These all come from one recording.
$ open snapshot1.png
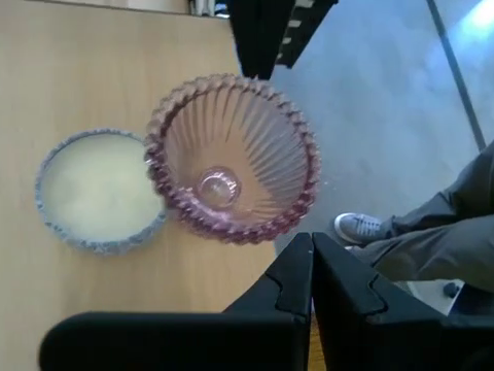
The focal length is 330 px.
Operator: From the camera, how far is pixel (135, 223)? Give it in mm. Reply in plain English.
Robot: Pixel (135, 223) has a depth from the camera of 175mm.
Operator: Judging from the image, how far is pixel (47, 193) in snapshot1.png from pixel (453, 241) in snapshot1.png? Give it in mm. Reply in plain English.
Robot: The estimated distance from pixel (453, 241) in snapshot1.png to pixel (47, 193) in snapshot1.png is 841mm.
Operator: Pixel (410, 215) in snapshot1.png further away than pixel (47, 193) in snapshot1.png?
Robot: Yes.
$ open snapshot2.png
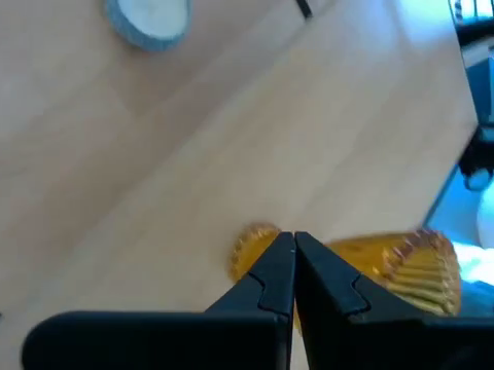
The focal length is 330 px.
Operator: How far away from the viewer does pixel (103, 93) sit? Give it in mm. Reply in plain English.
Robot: Seen from the camera, pixel (103, 93) lies at a depth of 265mm.
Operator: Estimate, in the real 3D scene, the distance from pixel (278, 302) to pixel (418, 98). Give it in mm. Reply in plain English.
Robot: The distance of pixel (278, 302) from pixel (418, 98) is about 253mm.
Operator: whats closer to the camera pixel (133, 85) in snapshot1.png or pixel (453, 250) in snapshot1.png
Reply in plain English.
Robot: Between pixel (453, 250) in snapshot1.png and pixel (133, 85) in snapshot1.png, the nearer to the camera turns out to be pixel (133, 85) in snapshot1.png.
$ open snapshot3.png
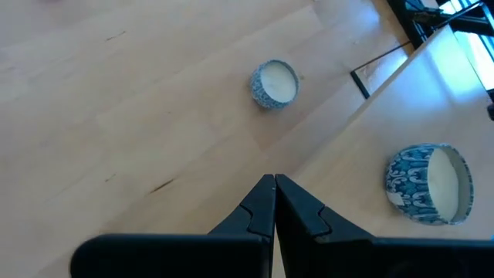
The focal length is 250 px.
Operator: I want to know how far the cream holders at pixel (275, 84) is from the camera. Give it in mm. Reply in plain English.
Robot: Measured from the camera, the cream holders at pixel (275, 84) is 318mm away.
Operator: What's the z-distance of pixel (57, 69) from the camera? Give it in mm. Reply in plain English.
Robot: The distance between the lens and pixel (57, 69) is 246mm.
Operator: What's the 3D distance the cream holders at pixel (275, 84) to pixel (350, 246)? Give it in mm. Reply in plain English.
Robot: Straight-line distance, the cream holders at pixel (275, 84) to pixel (350, 246): 292mm.
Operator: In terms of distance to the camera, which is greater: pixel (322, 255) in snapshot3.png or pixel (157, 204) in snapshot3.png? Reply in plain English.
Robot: As for pixel (322, 255) in snapshot3.png and pixel (157, 204) in snapshot3.png, the farther away is pixel (157, 204) in snapshot3.png.
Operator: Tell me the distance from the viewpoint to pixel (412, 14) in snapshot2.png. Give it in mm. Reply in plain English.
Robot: Relative to the camera, pixel (412, 14) in snapshot2.png sits at a depth of 242mm.
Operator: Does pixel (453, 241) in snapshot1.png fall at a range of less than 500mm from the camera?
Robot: No.
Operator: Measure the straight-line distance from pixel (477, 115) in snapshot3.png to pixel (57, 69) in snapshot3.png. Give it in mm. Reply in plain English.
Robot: A string stretched from pixel (477, 115) in snapshot3.png to pixel (57, 69) in snapshot3.png would measure 458mm.
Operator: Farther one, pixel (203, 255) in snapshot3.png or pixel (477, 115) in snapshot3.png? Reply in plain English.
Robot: Of pixel (203, 255) in snapshot3.png and pixel (477, 115) in snapshot3.png, the one farther from the camera is pixel (477, 115) in snapshot3.png.
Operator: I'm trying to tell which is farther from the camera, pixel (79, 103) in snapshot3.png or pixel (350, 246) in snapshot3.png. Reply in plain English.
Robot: Of pixel (79, 103) in snapshot3.png and pixel (350, 246) in snapshot3.png, the more remote from the camera is pixel (79, 103) in snapshot3.png.
